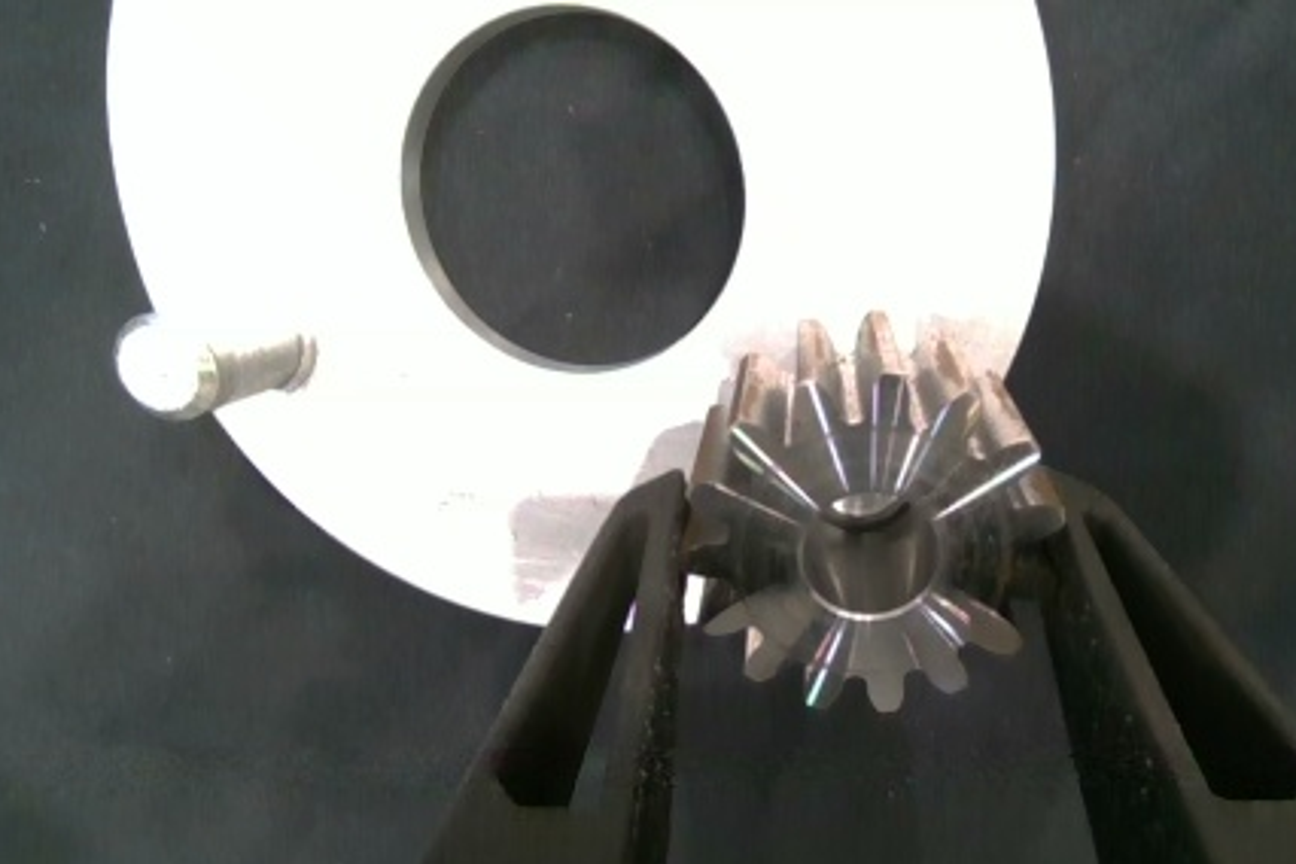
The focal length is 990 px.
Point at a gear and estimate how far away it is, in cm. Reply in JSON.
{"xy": [868, 485], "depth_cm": 10.6}
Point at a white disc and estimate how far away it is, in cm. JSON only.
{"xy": [457, 454], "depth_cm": 15.9}
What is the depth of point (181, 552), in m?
0.18
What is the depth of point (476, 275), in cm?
15.6
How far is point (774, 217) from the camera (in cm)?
14.1
